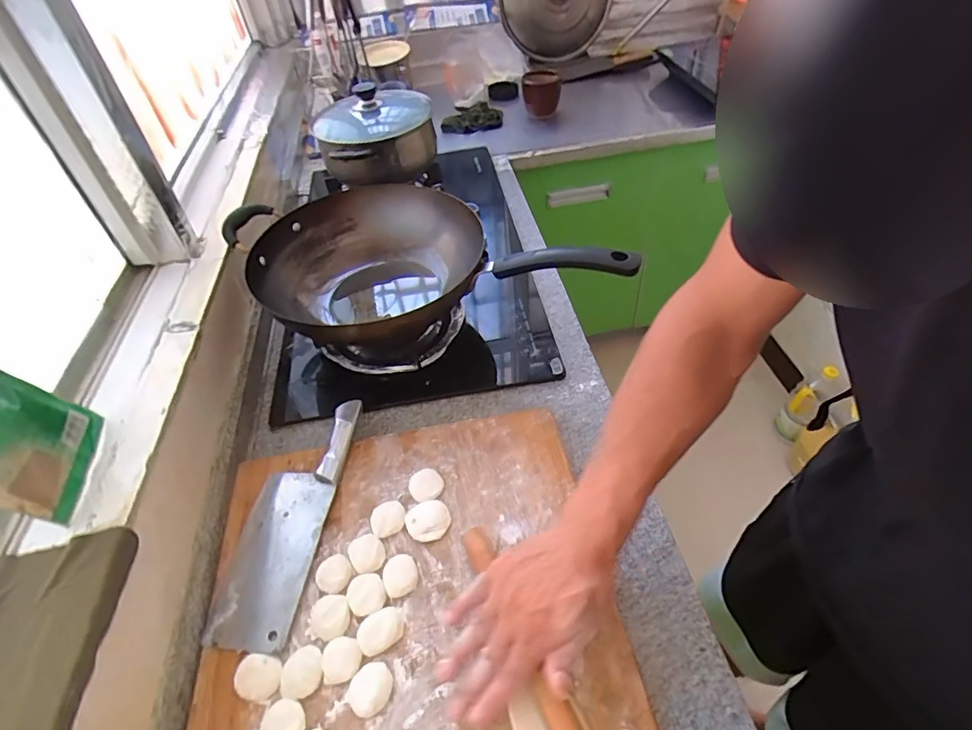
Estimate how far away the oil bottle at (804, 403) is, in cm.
138.6
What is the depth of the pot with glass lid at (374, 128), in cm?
94.8
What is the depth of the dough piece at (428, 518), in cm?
53.6
